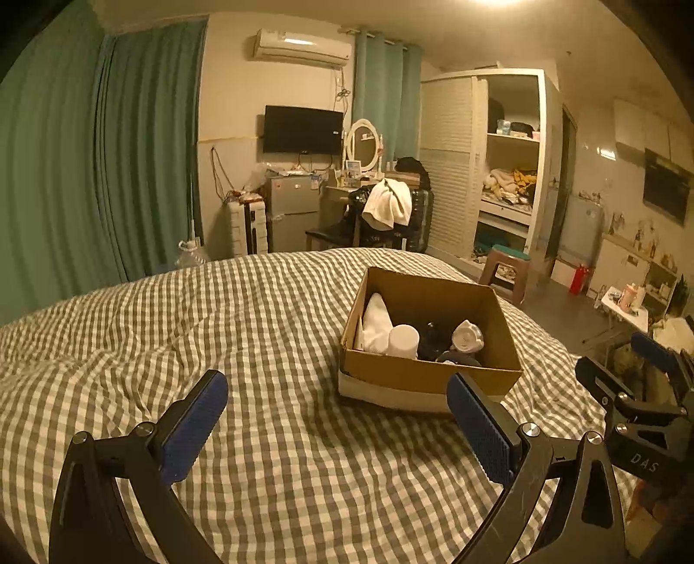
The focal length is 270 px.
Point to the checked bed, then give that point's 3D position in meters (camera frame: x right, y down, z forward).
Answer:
(217,330), at (-0.190, 0.052, 0.395)

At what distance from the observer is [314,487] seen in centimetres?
20.3

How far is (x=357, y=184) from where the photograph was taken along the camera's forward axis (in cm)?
220.9

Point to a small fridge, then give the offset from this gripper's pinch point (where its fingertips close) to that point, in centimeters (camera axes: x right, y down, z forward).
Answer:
[293, 211], offset (-33.2, -69.7, 182.8)

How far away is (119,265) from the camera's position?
1690 mm

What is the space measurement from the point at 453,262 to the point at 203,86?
2842mm

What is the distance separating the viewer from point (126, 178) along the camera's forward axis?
1.479 meters

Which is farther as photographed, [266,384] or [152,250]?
[152,250]

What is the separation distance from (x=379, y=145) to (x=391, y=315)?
7.941 ft

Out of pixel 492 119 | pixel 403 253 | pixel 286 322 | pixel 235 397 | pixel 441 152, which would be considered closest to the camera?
pixel 235 397

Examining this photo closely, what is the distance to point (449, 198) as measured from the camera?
2401 mm

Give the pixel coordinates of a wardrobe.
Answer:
[490,174]

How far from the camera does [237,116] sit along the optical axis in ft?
5.586

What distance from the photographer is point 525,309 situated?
1.797 m

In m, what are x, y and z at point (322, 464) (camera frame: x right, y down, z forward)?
(-0.014, 0.168, 0.232)

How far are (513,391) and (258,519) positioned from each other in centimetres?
37.9

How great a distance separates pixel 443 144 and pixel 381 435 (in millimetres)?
2810

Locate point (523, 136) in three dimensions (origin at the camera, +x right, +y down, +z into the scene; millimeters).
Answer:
(1647, -1419, 1596)

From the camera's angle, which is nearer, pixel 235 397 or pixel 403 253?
pixel 235 397

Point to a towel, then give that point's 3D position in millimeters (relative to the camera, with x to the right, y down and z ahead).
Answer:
[386,204], at (262, -488, 1330)

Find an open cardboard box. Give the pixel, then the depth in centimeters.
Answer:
(417, 375), 26.1 centimeters

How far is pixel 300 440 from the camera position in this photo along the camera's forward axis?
0.830 feet

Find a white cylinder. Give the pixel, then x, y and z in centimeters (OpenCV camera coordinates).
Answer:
(404,341), at (6.6, 4.3, 25.6)
